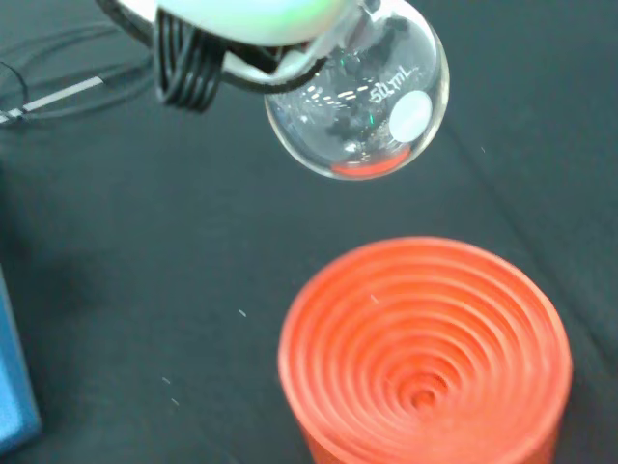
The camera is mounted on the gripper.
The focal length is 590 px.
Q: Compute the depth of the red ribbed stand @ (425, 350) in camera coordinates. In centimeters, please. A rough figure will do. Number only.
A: 24
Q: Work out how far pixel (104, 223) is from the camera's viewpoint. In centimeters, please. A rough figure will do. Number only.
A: 36
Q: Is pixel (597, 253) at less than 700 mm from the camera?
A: yes
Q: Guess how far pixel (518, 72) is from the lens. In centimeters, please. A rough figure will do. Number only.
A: 41
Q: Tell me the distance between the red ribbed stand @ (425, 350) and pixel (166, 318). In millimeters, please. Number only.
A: 136
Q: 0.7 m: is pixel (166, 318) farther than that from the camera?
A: no
